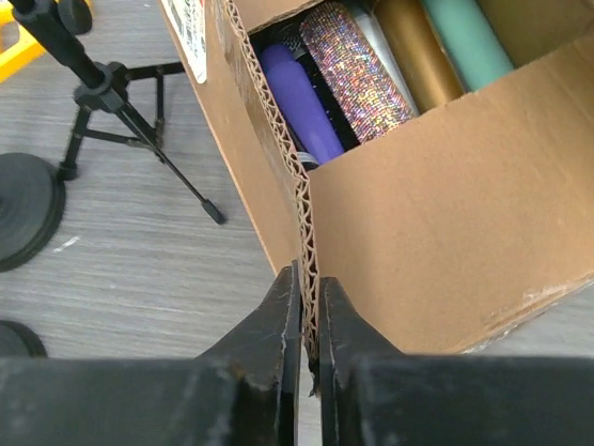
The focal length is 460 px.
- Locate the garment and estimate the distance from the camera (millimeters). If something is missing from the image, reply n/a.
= n/a
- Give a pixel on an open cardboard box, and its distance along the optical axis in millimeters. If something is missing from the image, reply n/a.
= 528,210, 201mm
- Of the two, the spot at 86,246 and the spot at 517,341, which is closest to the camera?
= spot at 517,341
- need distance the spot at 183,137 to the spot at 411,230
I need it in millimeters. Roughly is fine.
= 265
